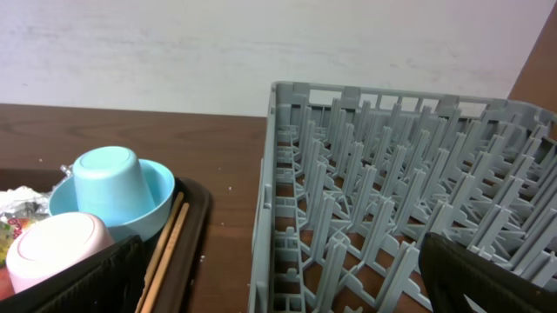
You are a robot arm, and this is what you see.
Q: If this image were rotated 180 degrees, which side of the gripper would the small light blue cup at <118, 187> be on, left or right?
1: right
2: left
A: 1
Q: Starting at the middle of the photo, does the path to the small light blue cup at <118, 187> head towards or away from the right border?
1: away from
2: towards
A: 1
